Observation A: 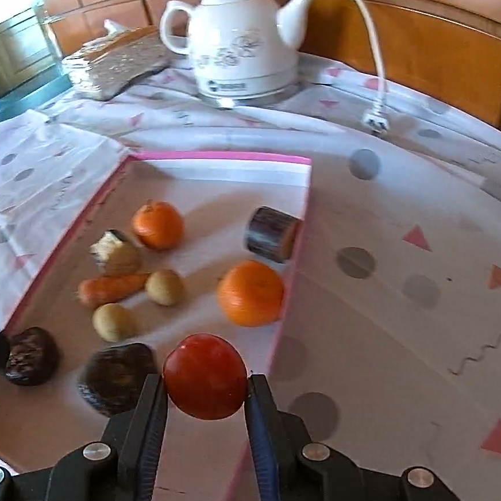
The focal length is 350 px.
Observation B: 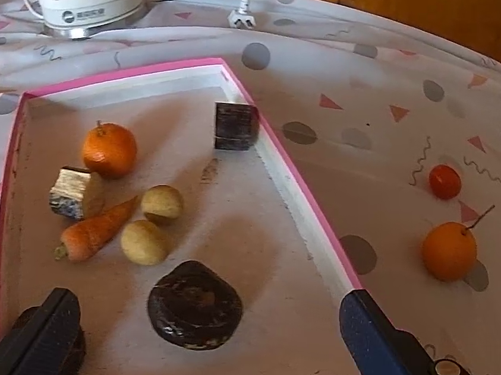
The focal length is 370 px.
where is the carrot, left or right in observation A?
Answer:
left
